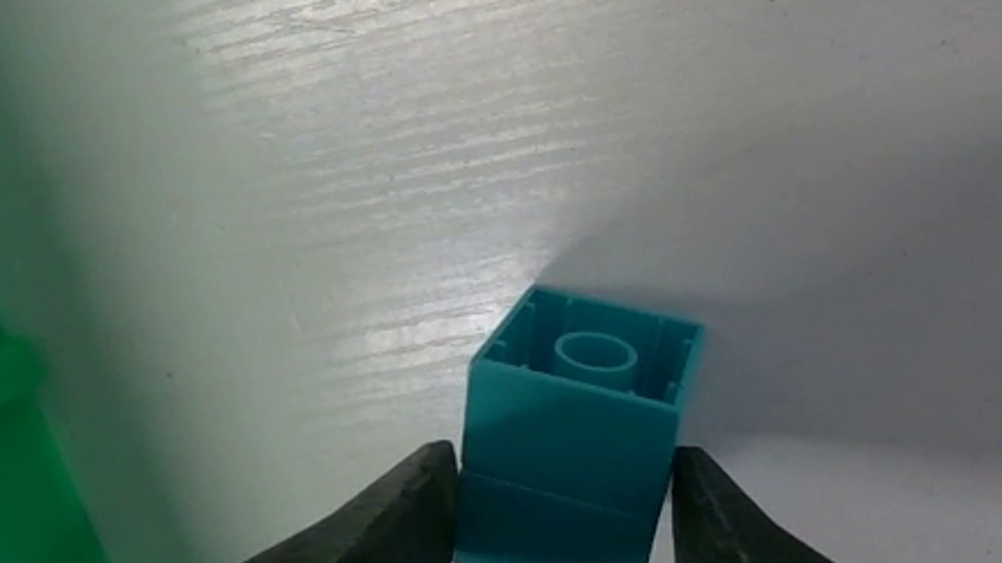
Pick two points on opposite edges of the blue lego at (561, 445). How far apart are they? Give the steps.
Real span ≈ 3.1 cm
Endpoints: (465, 421), (668, 472)
Apparent span = √((668 - 465)² + (472 - 421)²) = 209 px
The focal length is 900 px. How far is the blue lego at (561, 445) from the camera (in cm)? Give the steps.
Depth = focal length × real span / apparent span = 900 × 3.1 / 209 = 13.3 cm
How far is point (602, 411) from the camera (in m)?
0.130
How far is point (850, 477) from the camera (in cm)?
15.8
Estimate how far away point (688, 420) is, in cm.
16.1
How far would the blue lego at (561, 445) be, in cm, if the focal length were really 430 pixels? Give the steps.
Depth = focal length × real span / apparent span = 430 × 3.1 / 209 = 6.4 cm
